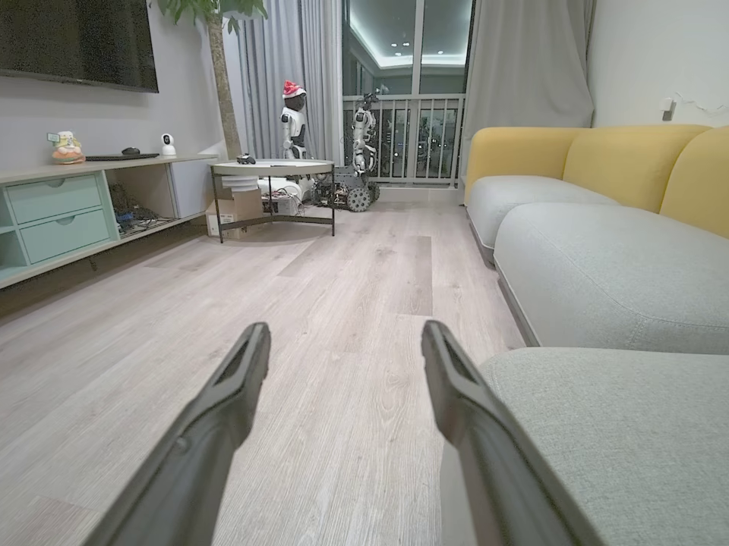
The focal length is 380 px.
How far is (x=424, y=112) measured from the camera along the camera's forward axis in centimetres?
387.6

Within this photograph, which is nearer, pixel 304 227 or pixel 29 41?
pixel 29 41

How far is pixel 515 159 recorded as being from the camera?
2.776 meters

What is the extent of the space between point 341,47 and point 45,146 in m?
2.779

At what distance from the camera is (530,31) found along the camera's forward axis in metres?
3.252

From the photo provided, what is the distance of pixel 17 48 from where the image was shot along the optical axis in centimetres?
148.5

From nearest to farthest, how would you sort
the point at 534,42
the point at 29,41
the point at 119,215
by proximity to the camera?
the point at 29,41 < the point at 119,215 < the point at 534,42

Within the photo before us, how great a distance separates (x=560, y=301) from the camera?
0.921 m

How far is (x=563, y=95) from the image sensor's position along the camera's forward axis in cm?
322.1

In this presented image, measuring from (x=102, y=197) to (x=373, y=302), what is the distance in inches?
52.82

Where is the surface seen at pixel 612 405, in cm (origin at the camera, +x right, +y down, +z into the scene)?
(25.5, 13.7, 40.2)

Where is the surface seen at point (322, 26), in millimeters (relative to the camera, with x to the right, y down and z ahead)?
(-392, -2297, 3485)

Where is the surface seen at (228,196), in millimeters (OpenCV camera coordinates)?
(-866, -484, 2374)

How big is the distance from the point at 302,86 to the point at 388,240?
218.4 cm

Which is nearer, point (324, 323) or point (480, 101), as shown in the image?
point (324, 323)

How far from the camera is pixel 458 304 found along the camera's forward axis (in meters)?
1.515

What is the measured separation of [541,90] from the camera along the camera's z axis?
10.899 ft

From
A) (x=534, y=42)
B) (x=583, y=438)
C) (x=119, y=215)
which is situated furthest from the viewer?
(x=534, y=42)

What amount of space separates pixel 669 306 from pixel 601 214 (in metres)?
0.785

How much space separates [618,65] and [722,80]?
1.156 metres

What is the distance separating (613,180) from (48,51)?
9.127ft

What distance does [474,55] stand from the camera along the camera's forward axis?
133.90 inches
